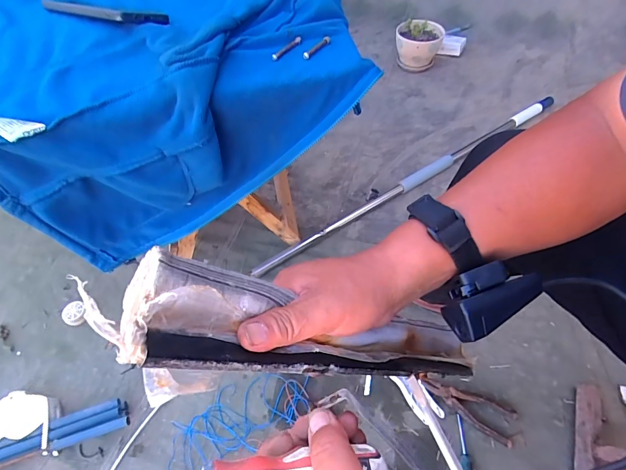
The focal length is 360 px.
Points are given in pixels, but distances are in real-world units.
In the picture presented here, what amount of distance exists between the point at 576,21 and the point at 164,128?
1567mm

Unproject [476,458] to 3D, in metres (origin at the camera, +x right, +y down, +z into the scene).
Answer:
(0.273, 0.373, 0.593)

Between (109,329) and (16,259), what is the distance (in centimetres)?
93.0

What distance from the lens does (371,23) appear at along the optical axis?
1416mm

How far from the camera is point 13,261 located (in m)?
0.852

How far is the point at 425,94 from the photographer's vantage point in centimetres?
119.0

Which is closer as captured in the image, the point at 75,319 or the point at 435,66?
the point at 75,319

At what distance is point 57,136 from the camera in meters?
0.390

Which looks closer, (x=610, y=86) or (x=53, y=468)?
(x=610, y=86)

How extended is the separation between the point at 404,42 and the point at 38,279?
4.164 feet

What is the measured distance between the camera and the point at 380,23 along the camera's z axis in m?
1.407

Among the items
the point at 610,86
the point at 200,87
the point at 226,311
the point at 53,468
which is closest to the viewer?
the point at 226,311

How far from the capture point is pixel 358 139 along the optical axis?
107.7cm

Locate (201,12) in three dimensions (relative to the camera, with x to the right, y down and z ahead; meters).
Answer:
(-0.161, -0.322, 0.515)

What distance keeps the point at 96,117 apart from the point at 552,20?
1.596 m

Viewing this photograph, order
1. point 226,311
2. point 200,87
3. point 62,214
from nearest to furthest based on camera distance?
point 226,311 → point 200,87 → point 62,214

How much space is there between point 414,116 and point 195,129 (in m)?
0.912

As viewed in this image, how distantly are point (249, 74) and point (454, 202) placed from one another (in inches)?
10.71

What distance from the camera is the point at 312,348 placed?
0.239 metres

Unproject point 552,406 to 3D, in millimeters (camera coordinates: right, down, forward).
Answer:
(432, 309, 641)

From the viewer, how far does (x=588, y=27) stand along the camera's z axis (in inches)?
49.62

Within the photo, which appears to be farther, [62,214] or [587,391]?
[587,391]

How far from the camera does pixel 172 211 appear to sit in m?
0.535
